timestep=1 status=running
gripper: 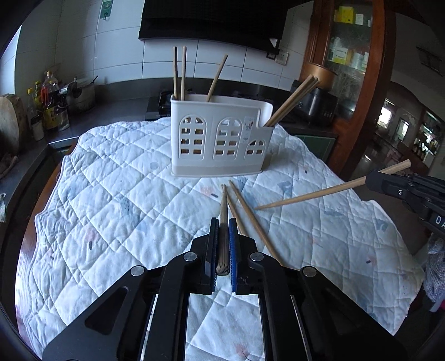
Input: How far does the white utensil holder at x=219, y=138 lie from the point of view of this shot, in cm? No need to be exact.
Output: 29
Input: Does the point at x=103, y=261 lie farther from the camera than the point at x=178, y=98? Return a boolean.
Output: false
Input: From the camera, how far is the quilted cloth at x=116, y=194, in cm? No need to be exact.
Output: 26
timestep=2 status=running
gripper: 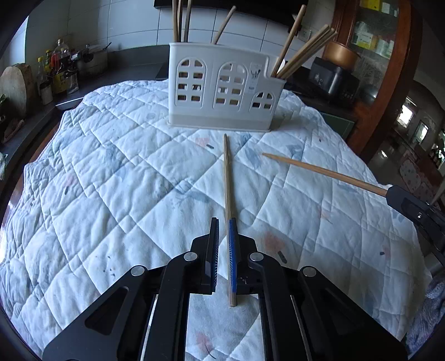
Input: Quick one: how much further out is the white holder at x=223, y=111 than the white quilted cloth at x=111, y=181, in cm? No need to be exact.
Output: 9
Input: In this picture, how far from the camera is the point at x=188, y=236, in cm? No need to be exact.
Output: 15
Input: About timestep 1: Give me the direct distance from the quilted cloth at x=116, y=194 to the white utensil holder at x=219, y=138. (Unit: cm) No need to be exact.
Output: 21
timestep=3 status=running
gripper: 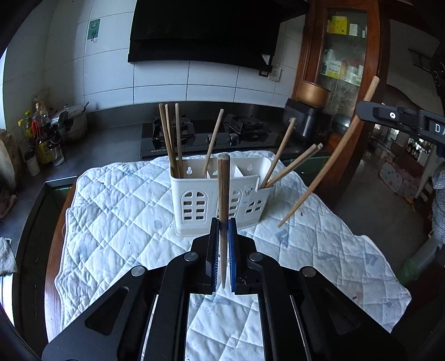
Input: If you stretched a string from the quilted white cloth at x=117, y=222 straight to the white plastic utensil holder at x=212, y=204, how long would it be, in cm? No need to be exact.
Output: 23
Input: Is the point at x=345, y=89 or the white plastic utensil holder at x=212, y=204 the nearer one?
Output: white plastic utensil holder at x=212, y=204
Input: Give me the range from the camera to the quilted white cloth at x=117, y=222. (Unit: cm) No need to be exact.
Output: 33
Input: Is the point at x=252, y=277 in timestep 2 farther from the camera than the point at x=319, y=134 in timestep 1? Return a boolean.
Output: false
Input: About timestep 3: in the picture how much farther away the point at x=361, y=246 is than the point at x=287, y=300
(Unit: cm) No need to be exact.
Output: 27
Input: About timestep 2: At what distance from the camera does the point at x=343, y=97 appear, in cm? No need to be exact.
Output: 73
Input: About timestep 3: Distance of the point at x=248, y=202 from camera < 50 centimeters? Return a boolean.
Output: true
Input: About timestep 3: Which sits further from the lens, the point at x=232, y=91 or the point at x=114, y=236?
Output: point at x=232, y=91
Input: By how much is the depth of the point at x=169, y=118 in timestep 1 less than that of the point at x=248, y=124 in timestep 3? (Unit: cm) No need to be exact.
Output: 37
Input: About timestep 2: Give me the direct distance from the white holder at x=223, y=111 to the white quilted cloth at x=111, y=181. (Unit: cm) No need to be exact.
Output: 20
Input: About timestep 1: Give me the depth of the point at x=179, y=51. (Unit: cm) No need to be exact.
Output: 80
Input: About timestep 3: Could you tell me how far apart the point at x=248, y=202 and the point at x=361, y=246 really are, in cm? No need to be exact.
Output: 35
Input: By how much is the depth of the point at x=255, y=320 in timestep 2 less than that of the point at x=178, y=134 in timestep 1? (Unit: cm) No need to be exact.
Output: 16
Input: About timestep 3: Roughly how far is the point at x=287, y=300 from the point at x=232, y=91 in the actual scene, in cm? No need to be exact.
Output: 119
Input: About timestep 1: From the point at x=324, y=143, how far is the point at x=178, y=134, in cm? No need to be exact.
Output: 97
